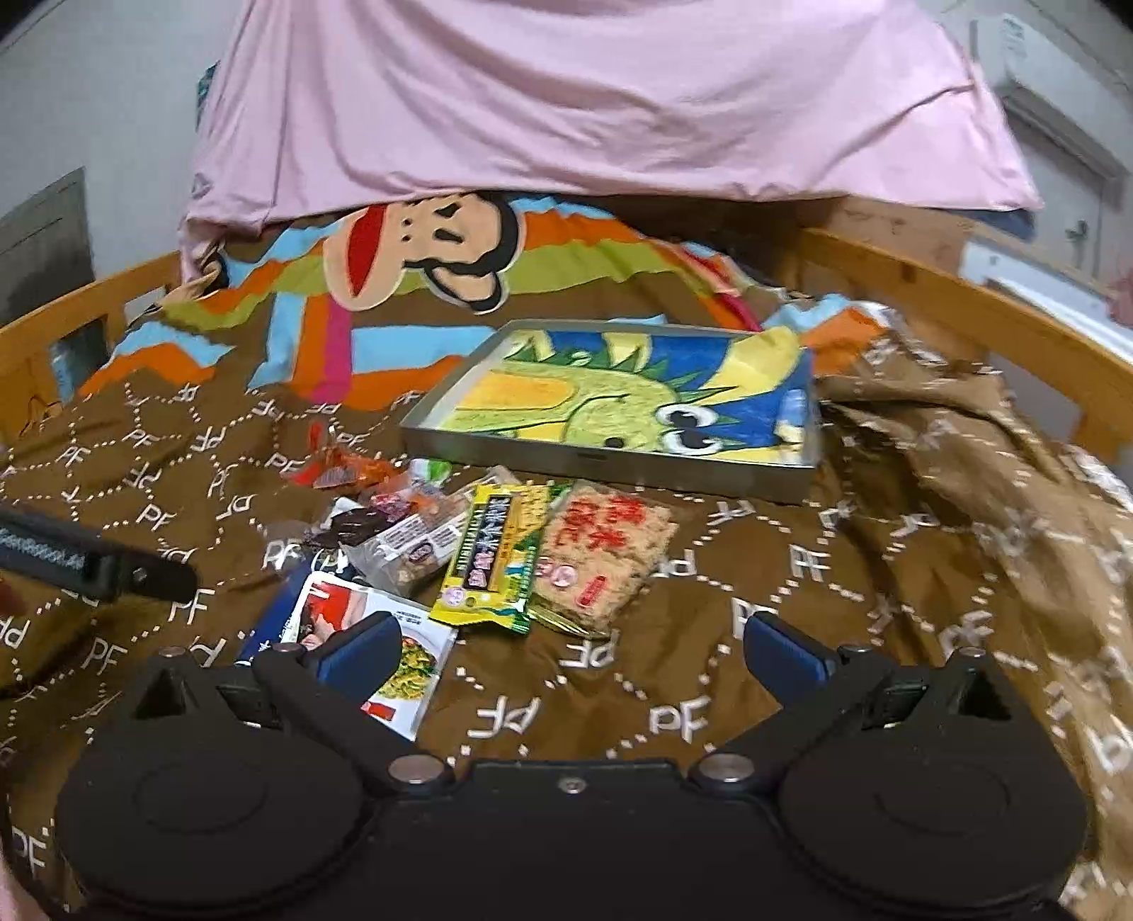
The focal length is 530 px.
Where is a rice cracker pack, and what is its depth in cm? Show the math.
Position in the image: (602, 560)
Edge pixels: (543, 529), (648, 576)
Size in the image = √((648 - 543)² + (576 - 529)²) = 115 px
Physical size ≈ 7.3 cm
Depth = focal length · physical size / size in the image = 530 · 7.3 / 115 = 33.6 cm
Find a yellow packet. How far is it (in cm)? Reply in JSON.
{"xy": [496, 567], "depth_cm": 30.0}
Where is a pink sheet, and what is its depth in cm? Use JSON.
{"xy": [602, 107], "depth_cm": 65.2}
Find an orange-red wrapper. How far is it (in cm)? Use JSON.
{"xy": [340, 468], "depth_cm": 40.8}
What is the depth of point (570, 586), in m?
0.30
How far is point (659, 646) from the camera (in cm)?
27.2
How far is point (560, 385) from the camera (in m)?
0.55
